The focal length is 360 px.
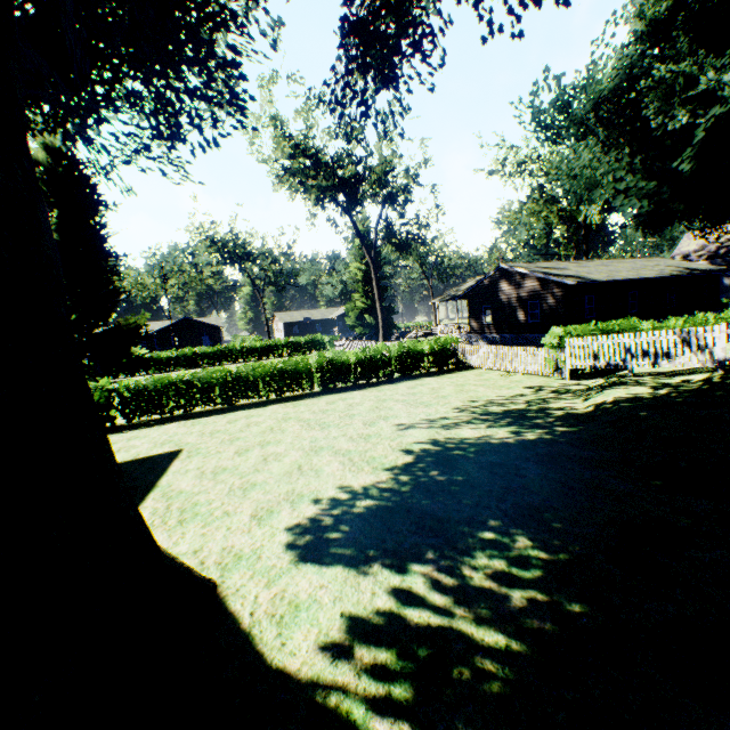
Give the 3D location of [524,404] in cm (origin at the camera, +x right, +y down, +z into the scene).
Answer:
(544, 135, 1248)

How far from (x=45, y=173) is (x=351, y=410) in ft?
101

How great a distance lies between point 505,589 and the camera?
14.5ft

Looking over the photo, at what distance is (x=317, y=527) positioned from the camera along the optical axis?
6148 millimetres

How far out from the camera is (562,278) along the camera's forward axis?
80.3ft

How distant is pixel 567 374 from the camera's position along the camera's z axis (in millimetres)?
15242

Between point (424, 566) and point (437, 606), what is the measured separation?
70 cm

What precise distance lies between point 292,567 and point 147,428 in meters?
11.8

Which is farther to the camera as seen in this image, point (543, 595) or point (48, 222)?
point (543, 595)

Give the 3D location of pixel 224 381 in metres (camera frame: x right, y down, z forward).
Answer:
(-6.34, 0.74, 16.42)

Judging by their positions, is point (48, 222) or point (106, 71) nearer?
point (48, 222)

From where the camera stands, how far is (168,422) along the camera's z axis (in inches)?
588

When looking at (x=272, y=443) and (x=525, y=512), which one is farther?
(x=272, y=443)

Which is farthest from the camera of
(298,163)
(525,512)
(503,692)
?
(298,163)

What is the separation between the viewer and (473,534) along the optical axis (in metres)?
5.55

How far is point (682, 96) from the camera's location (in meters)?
16.5

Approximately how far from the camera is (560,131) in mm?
20578

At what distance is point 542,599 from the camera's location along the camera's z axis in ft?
13.8

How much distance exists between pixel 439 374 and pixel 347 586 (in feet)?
52.9

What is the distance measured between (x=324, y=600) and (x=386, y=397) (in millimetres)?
11327

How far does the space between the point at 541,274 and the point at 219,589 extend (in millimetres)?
27214

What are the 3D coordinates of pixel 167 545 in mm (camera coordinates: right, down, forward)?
(-3276, 2993, 6043)

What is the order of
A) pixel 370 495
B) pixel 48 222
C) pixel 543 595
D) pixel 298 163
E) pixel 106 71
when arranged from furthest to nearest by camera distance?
pixel 298 163 → pixel 106 71 → pixel 370 495 → pixel 543 595 → pixel 48 222
